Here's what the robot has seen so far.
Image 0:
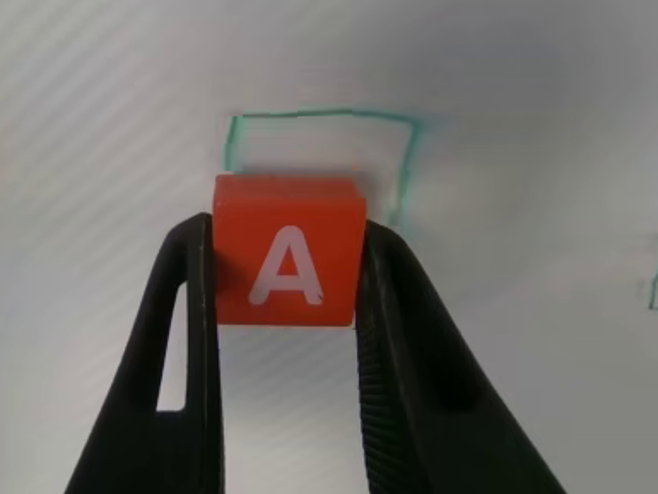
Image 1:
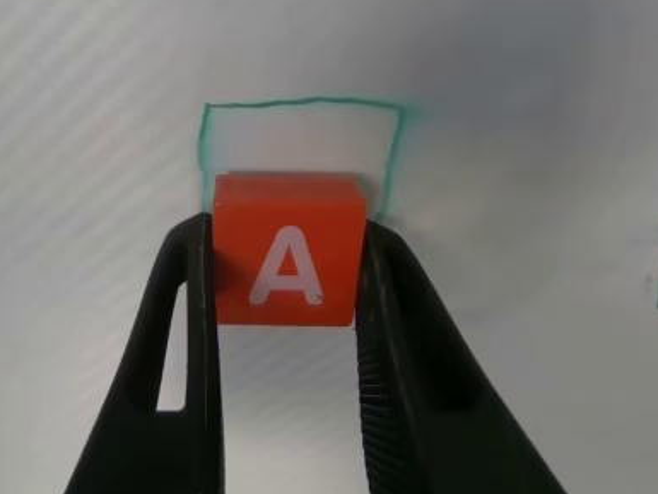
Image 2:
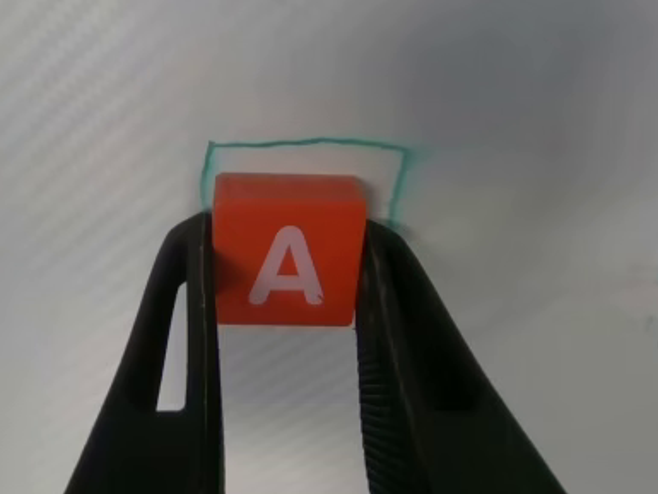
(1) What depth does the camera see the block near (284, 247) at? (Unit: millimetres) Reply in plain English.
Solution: The depth of the block near (284, 247) is 110 millimetres.
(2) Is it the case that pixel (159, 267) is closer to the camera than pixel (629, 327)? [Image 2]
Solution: Yes
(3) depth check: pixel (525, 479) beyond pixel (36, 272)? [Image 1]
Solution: No
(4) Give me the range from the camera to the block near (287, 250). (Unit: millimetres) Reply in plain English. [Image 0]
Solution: The block near (287, 250) appears at a camera distance of 112 millimetres.
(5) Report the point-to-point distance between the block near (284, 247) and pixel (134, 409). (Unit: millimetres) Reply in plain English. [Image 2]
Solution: Pixel (134, 409) lies at a distance from the block near (284, 247) of about 46 millimetres.
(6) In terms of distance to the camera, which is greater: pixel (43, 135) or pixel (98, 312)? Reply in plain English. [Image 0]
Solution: Of pixel (43, 135) and pixel (98, 312), the one sitting further away is pixel (98, 312).
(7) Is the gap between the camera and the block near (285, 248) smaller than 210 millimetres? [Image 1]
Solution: Yes
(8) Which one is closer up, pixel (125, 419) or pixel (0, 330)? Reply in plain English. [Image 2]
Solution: Of pixel (0, 330) and pixel (125, 419), the one nearer the lens is pixel (125, 419).
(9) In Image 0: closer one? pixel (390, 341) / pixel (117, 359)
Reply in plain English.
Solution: Of pixel (117, 359) and pixel (390, 341), the one nearer the lens is pixel (390, 341).
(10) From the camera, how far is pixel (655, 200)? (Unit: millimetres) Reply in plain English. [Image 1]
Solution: The range from the camera to pixel (655, 200) is 136 millimetres.
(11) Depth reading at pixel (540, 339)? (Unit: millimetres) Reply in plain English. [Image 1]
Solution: Seen from the camera, pixel (540, 339) lies at a depth of 150 millimetres.
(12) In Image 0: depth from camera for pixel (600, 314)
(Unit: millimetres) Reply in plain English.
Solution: By my estimate, pixel (600, 314) is 159 millimetres from the camera.
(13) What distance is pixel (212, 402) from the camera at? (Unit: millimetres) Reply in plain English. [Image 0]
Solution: The distance from the camera to pixel (212, 402) is 81 millimetres.
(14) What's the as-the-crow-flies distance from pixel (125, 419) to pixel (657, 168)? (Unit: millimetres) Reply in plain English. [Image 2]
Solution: The direct distance between pixel (125, 419) and pixel (657, 168) works out to 116 millimetres.
